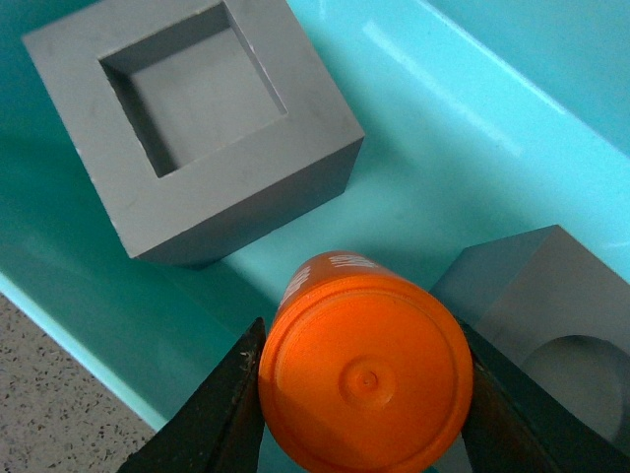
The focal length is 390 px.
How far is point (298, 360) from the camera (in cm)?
7.9
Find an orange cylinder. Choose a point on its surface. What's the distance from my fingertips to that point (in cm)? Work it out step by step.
Where the fingertips would meet: pixel (346, 329), depth: about 10.0 cm
Orange cylinder: pixel (366, 371), depth: about 7.9 cm
Forward = object depth - fingertip depth = 7.9 - 10.0 = -2.1 cm
Right of the fingertips: about 0.3 cm
Down from the fingertips: about 0.4 cm
Total distance = sqrt(forward^2 + right^2 + down^2) = sqrt((-2.1)^2 + 0.3^2 + 0.4^2) = 2.2 cm
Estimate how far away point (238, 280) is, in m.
0.20
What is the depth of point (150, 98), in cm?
14.8
